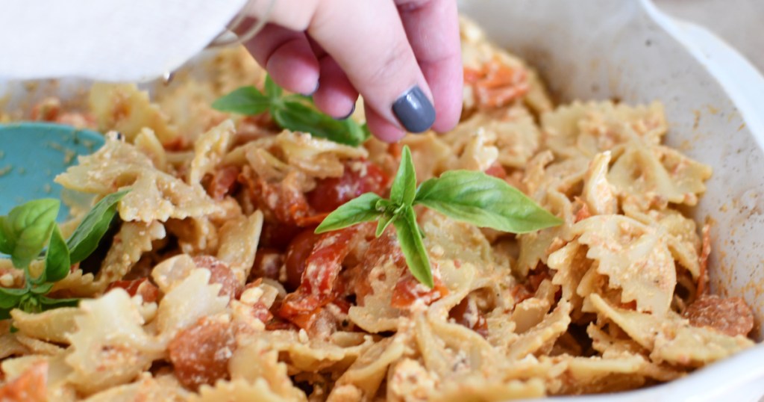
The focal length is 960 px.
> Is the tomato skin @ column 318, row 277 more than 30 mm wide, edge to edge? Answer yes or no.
No
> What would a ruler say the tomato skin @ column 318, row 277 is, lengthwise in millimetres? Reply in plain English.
Best guess, 30 mm.
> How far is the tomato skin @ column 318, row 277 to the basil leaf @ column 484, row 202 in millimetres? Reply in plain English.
About 51 mm apart.
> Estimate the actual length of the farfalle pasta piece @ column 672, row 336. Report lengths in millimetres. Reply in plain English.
Somewhere around 42 mm.
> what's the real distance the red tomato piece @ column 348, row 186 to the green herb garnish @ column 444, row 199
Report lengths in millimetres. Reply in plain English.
Estimated: 48 mm.
